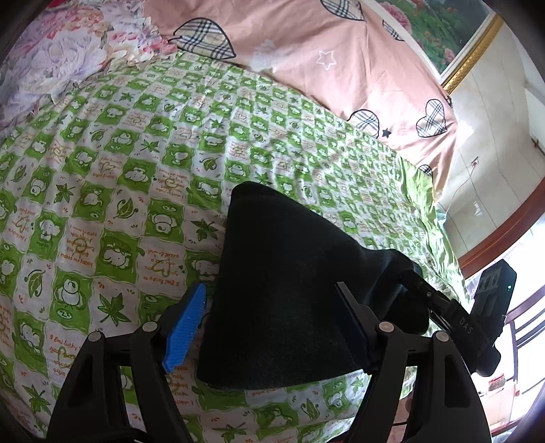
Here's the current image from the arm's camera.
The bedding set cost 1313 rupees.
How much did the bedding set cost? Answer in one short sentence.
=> The bedding set cost 1313 rupees.
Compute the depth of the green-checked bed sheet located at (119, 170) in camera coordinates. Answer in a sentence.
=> The distance between the lens and the green-checked bed sheet located at (119, 170) is 7.2 inches.
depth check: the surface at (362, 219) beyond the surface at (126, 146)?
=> yes
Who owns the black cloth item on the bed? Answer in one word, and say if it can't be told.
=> Unknown
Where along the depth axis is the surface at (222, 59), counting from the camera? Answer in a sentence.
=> The distance from the camera to the surface at (222, 59) comes out to 15.5 inches.
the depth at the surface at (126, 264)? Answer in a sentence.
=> The surface at (126, 264) is at a depth of 5.7 inches.
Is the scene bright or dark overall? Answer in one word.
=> Bright
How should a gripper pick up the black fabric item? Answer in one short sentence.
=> Pinch a fold of the fabric gently and lift it slowly, without catching the sheet underneath.
